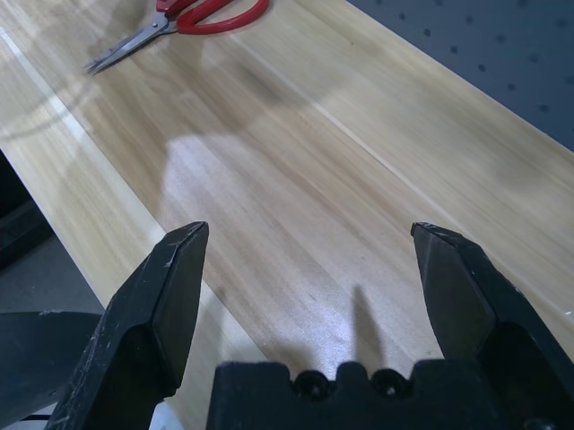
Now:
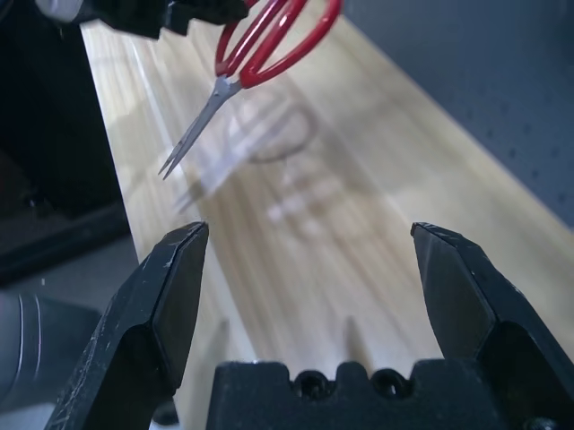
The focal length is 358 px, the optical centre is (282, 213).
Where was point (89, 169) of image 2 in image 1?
out of view
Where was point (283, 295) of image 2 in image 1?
[232, 231]
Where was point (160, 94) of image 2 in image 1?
[29, 48]
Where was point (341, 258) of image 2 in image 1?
[282, 178]
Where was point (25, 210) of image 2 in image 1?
out of view
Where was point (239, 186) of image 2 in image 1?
[154, 131]
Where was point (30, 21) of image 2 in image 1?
out of view
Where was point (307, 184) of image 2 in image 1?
[228, 111]
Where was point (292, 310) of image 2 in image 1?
[246, 243]
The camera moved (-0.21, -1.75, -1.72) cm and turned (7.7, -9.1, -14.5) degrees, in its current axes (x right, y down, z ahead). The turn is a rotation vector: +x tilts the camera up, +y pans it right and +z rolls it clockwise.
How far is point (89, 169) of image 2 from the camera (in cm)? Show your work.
Match in image 1: out of view, so can't triangulate
Estimated depth ≈ 87.9 cm
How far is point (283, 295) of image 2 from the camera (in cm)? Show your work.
Match in image 1: (232, 231)
Lens distortion: small
Corrected for the turn = (232, 231) rotated by (-7.7, 9.1, 14.5) degrees = (279, 273)
Parallax in y = 273 − 295 = -22 px
Pixels from centre = 273 − 213 = 60 px
Depth = (focal length × move down − pixels from centre × move ahead) ÷ parallax = (358 × (-1.75) − 60 × (-1.72)) ÷ (-22) = (-626.5 − (-103.2)) ÷ (-22) = -523.3 ÷ (-22) = 23.8 cm
